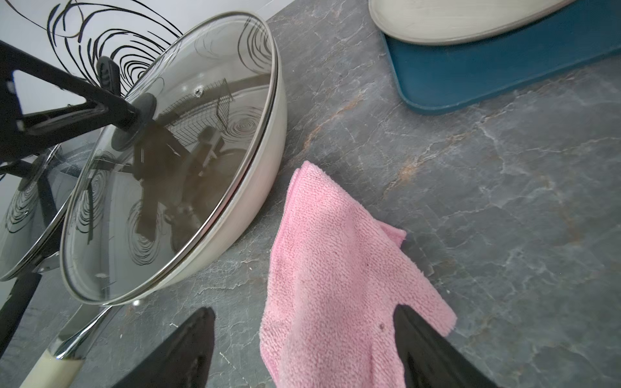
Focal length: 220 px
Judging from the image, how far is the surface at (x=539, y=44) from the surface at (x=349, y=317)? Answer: Approx. 0.245 m
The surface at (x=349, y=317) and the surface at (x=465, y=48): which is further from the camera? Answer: The surface at (x=465, y=48)
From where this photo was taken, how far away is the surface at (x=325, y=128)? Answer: Approx. 0.247 m
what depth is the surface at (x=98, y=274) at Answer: Approx. 0.204 m
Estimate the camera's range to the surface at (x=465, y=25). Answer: Approx. 0.194 m
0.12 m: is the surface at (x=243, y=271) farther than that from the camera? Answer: Yes
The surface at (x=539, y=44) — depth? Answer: Approx. 0.170 m
